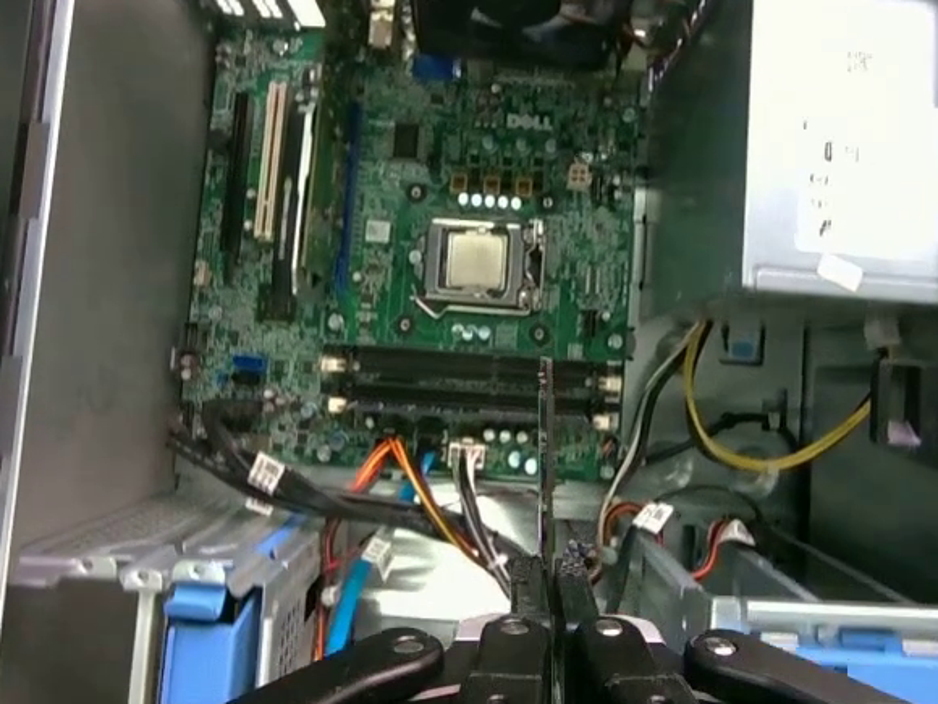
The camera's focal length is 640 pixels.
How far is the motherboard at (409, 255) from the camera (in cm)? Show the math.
True size ≈ 24.5 cm
Edges: (200, 226), (632, 287)
Apparent size = sqrt((632 - 200)^2 + (287 - 226)^2) = 436 px
Depth = focal length * true size / apparent size = 640 * 24.5 / 436 = 36.0 cm
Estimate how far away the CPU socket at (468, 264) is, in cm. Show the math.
True size ≈ 6.5 cm
Edges: (426, 262), (542, 268)
Apparent size = sqrt((542 - 426)^2 + (268 - 262)^2) = 116 px
Depth = focal length * true size / apparent size = 640 * 6.5 / 116 = 35.9 cm
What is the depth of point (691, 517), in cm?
36.5
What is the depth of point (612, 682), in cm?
9.2
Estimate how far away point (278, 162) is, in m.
0.346
